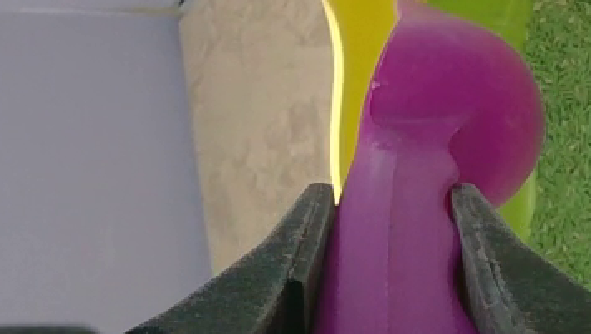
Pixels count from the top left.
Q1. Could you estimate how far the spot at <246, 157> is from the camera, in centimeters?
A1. about 88.7cm

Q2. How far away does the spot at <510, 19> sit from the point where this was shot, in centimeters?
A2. about 41.7cm

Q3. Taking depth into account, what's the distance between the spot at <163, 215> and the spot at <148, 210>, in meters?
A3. about 0.022m

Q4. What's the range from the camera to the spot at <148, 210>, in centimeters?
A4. about 108.0cm

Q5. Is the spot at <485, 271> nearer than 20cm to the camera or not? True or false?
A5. true

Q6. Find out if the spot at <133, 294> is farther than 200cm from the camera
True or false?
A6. false

